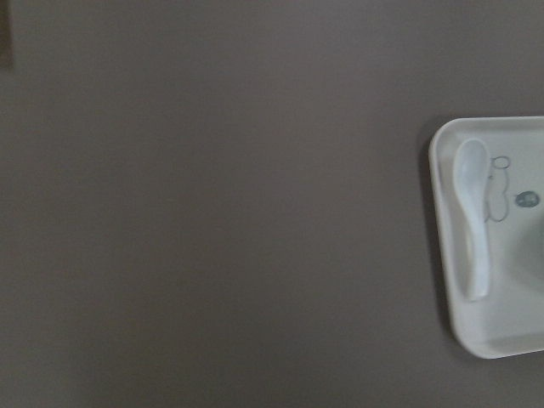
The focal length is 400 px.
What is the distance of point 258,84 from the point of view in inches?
13.58

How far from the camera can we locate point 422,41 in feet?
1.228

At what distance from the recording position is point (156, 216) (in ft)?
1.064

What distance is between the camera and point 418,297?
35.8cm

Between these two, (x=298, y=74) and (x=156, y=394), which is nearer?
(x=156, y=394)

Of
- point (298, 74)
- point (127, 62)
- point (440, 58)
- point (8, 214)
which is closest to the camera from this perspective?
point (8, 214)

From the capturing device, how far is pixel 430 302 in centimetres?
36.0

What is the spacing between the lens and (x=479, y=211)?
35.9 cm

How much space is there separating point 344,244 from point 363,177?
0.063 metres

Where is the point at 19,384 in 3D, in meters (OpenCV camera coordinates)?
(-0.193, 0.136, 0.300)

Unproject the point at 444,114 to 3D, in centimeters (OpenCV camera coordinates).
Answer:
(16.2, -8.7, 37.4)

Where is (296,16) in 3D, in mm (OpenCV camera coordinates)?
(21, -170, 354)

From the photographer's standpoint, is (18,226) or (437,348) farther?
(437,348)

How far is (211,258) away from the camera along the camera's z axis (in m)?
0.330

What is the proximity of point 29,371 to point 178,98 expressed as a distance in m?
0.245

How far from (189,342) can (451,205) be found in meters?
0.261

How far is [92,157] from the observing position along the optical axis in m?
0.319

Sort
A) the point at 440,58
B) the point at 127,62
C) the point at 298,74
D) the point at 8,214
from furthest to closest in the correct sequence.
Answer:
the point at 440,58 > the point at 298,74 > the point at 127,62 > the point at 8,214

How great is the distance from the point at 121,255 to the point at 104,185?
0.190 feet

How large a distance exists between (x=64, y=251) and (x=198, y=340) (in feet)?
0.420

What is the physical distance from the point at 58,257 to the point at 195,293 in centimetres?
11.0

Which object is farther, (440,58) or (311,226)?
(440,58)

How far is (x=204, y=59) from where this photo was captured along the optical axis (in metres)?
0.338
